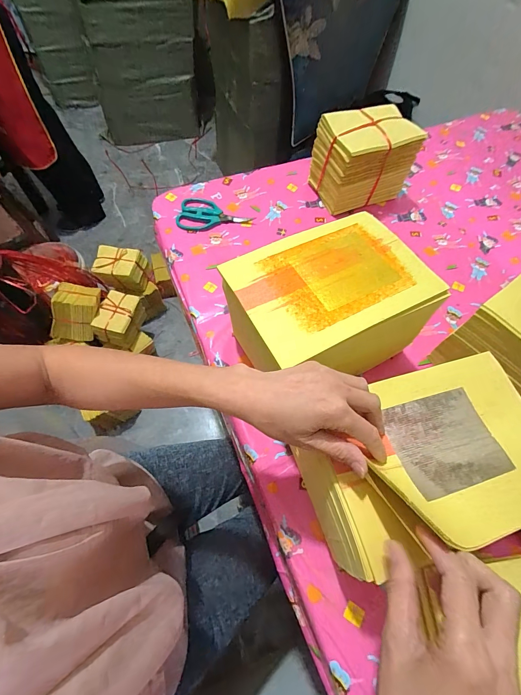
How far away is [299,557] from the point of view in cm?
38.8

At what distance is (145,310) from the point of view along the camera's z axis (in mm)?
1247

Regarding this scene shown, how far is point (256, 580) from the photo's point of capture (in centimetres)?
53.2

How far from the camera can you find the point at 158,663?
0.818ft

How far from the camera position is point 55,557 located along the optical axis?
0.679 feet

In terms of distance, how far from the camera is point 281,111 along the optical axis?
4.092 feet

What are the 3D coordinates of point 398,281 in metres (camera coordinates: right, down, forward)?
(0.163, -0.078, 0.380)

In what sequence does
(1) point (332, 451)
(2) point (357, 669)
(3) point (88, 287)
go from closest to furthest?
(1) point (332, 451) < (2) point (357, 669) < (3) point (88, 287)

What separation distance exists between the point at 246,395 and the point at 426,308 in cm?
24.5

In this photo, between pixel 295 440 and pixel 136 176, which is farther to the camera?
pixel 136 176

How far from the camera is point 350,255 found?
1.309 feet

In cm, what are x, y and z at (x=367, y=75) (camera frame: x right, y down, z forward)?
(38.7, -98.1, 116.1)

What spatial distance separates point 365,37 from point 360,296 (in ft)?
3.843

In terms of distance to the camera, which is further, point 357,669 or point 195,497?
point 195,497

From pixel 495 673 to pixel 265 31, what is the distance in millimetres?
1414

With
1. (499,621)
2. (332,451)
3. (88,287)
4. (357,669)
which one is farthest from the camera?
(88,287)

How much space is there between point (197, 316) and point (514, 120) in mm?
933

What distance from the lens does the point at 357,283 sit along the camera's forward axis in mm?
375

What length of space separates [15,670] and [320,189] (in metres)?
0.740

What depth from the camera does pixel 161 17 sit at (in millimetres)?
1465

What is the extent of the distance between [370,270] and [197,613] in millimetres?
543

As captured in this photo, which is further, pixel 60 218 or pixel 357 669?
pixel 60 218

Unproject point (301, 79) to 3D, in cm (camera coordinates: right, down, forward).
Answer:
(14.0, -92.1, 110.6)
